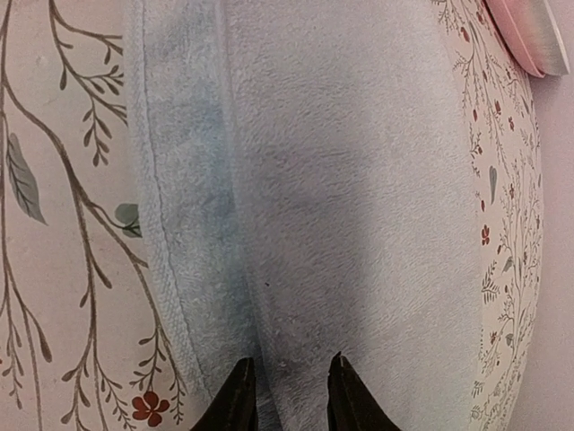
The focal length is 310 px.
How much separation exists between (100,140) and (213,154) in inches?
1.44

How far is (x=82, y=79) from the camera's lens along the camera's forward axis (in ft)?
0.24

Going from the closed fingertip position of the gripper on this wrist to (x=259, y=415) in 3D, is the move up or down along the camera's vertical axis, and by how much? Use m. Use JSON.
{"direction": "down", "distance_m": 0.027}

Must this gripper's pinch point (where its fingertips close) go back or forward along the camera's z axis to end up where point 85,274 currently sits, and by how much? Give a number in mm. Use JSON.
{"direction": "back", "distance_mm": 18}

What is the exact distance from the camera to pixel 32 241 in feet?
0.22

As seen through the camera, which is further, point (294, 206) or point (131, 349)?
point (294, 206)

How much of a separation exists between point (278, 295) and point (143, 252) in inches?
1.92

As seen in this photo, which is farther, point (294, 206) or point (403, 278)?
point (403, 278)

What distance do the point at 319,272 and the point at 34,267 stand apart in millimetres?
100

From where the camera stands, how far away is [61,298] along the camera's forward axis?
2.80 inches

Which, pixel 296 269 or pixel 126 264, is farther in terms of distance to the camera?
pixel 296 269

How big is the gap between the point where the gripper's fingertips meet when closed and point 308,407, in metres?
0.04

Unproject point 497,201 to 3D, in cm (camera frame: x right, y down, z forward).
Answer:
(17.4, -1.0, 21.5)

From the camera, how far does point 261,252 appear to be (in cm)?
10.3

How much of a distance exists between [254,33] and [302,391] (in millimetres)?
143

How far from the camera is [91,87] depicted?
7.5cm

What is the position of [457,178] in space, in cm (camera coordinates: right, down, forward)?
(10.6, -2.2, 17.1)

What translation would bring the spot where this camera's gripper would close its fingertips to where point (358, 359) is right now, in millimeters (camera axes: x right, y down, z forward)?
(30, 14, 32)

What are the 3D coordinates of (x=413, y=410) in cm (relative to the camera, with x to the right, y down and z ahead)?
(7.9, 12.5, 15.5)

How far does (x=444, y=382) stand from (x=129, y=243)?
0.693 ft

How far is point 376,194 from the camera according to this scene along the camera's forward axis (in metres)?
0.13

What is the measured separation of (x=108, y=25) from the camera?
76 mm

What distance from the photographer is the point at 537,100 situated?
31.9cm

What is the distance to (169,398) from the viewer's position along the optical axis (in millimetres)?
87

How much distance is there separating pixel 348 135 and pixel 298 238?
0.05 m
